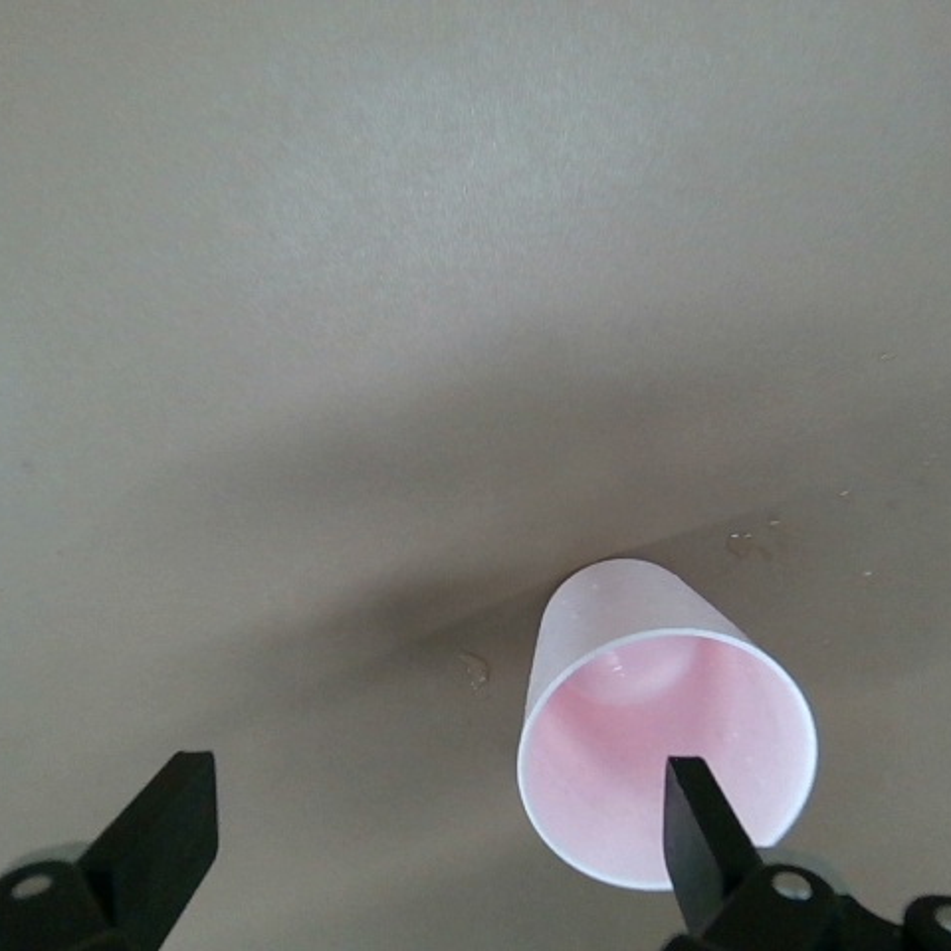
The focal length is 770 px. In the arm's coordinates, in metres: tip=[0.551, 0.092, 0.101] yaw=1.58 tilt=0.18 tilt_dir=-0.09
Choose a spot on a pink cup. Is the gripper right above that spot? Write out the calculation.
Pink cup: at (646, 678)
Spot straight below the gripper: (466, 582)
Gap right in the image ≈ 0.063 m
Gap up in the image ≈ -0.036 m
Image right, in the arm's axes = (cos(yaw), sin(yaw)) = (cos(1.58), sin(1.58)) = (-0.009, 1.000)
Image up, in the arm's axes = (-sin(yaw), cos(yaw)) = (-1.000, -0.009)
Move = gap right × image right + gap up × image up = 0.063 × (-0.009, 1.000) + (-0.036) × (-1.000, -0.009) = (0.035, 0.063) m
Target = tip + move = (0.551, 0.092) + (0.035, 0.063) = (0.586, 0.155) m
Length of the move = √(0.035² + 0.063²) = 0.072 m
Lined up (within 0.02 m)? 0.072 ≥ 0.02, so no
